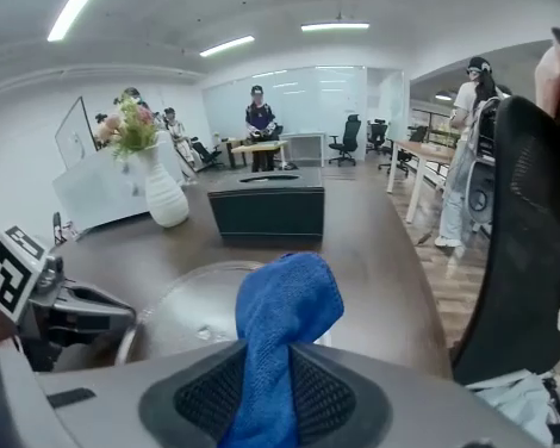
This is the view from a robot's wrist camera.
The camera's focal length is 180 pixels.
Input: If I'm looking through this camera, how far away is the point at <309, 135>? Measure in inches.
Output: About 160.6 in
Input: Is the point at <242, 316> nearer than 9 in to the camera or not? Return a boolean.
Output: True
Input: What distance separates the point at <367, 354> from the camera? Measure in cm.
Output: About 14.2 cm
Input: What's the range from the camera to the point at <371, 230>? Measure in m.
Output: About 0.335 m
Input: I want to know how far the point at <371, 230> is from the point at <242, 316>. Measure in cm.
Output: About 30.9 cm
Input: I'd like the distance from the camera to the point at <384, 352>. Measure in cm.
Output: About 14.2 cm
